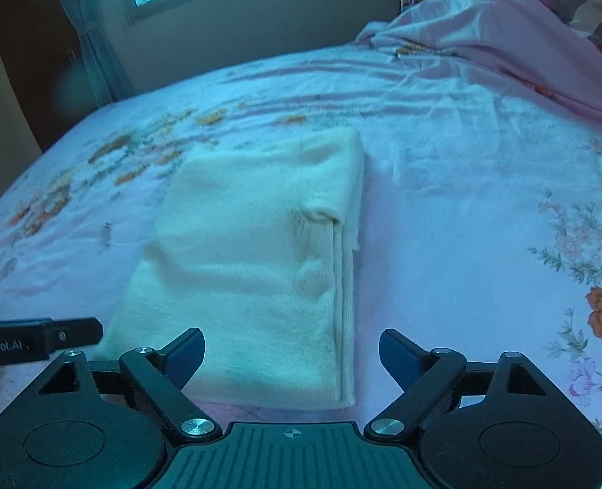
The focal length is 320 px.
So how far away from us is the spot at <169, 18> in this picture? Answer in a sentence. It's roughly 145.4cm from the lens.
Could you estimate how far the spot at <369, 243> is from the camera? Answer in a sentence. It's 25.4cm away.
I'm trying to figure out if the spot at <255, 42> or the spot at <266, 300> is closer to the camera. Which? Answer in a sentence. The spot at <266, 300> is the nearer one.
At what distance from the camera does the spot at <328, 84> appear? Tell me briefly. Around 59.7cm.
